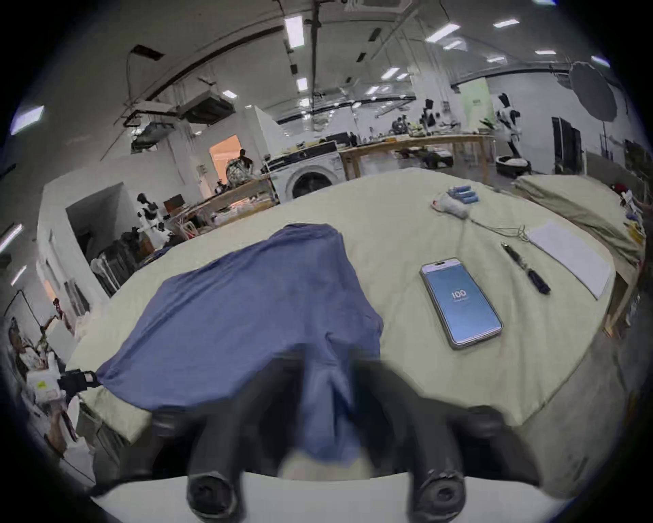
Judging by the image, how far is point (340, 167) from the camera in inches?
57.69

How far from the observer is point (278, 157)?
1.39m

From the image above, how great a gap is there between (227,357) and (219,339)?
0.05 meters

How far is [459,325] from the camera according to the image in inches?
7.36

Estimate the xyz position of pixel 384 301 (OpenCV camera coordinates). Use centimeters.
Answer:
(8.4, 5.8, 26.7)

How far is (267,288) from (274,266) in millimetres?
70

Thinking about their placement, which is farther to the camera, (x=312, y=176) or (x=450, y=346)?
(x=312, y=176)

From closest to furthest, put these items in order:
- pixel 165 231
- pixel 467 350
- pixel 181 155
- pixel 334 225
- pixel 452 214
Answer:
pixel 467 350, pixel 452 214, pixel 334 225, pixel 165 231, pixel 181 155

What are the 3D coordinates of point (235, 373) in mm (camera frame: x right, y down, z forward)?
(-130, 158, 226)

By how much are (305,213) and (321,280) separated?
465 mm

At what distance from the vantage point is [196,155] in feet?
16.14

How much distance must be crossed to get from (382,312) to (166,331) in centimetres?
47.6

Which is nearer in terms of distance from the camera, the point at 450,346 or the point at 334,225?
the point at 450,346

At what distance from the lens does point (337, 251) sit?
1.277 ft

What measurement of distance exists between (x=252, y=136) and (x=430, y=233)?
22.322 feet

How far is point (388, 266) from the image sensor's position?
330 millimetres

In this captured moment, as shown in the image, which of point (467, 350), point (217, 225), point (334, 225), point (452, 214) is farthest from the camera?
point (217, 225)

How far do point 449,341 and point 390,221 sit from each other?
0.36 metres

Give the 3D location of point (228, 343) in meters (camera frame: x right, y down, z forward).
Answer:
(-0.161, 0.135, 0.276)

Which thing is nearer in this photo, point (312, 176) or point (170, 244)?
point (312, 176)

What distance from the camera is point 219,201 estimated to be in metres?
1.58

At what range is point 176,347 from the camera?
29.0cm

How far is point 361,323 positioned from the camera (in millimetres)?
234
